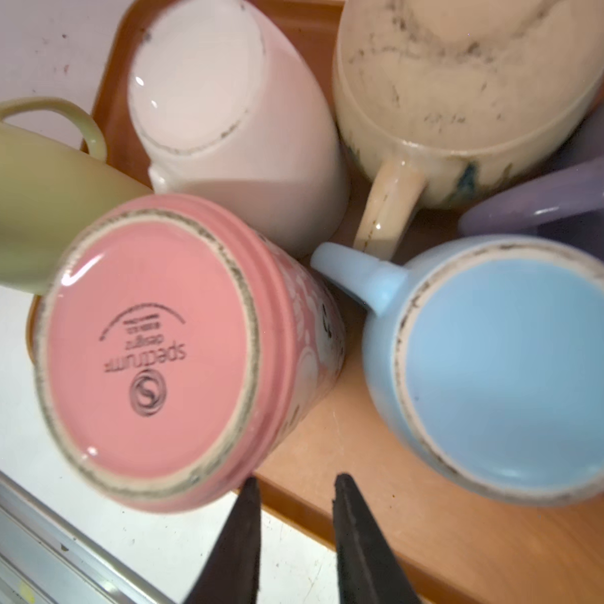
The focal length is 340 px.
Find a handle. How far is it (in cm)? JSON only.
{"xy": [588, 187], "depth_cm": 10.3}
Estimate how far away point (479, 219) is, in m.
0.132
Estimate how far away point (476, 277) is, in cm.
8.9
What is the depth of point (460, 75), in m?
0.111
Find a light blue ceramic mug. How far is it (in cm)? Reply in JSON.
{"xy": [518, 366], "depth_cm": 8.5}
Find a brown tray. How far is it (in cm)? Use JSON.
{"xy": [601, 550], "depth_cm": 15.7}
